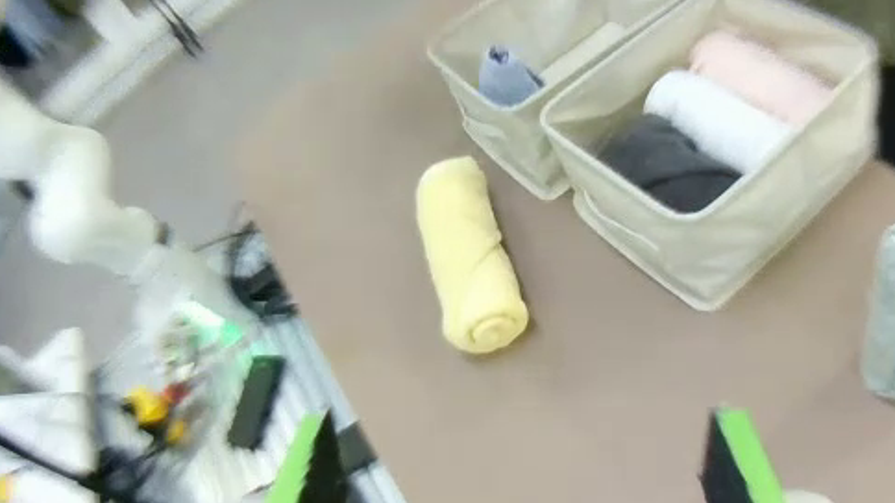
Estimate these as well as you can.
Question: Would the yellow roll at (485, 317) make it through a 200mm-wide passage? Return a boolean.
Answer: true

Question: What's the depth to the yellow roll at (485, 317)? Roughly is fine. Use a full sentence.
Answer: The estimated depth of the yellow roll at (485, 317) from the camera is 63cm.

